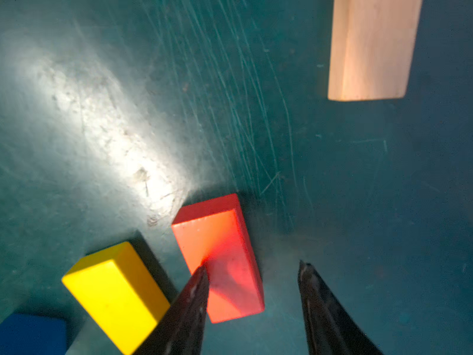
lateral correction for the dark blue cube ... Left.
tool tip to the red bar at [218, 255] ... 2.4 centimeters.
EE vertical move in image to aim at the dark blue cube ... Down.
alignment offset from the gripper's centerline to the yellow bar at [113, 292] ... Left: 7.4 centimeters, down: 0.8 centimeters.
